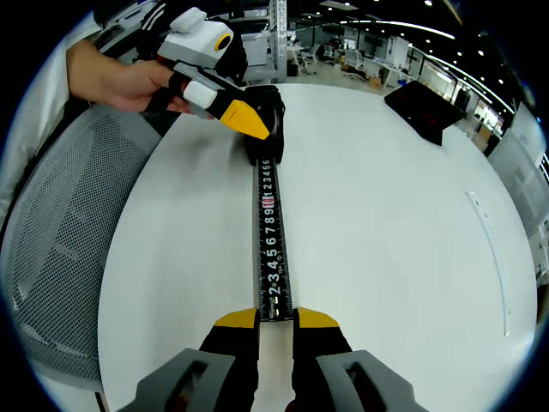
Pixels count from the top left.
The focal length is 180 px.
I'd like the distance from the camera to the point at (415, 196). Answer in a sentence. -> I'd say 19.1 cm.
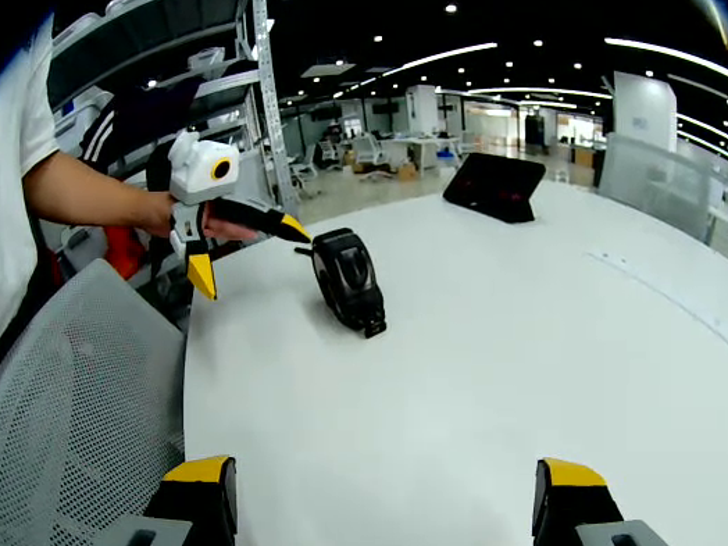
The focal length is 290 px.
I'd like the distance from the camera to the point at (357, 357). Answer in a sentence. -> I'd say 25.0 cm.
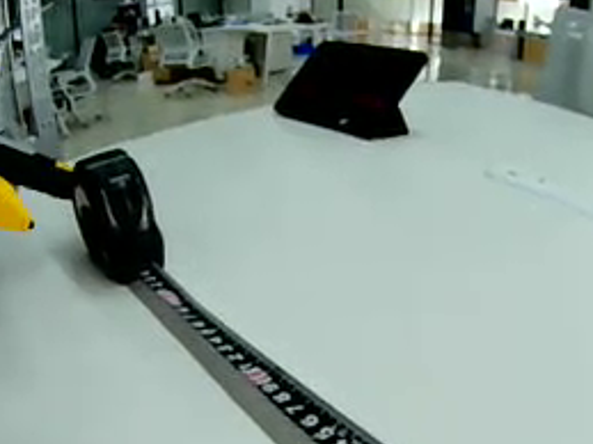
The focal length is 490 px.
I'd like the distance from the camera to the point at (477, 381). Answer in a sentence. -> I'd say 23.1 cm.
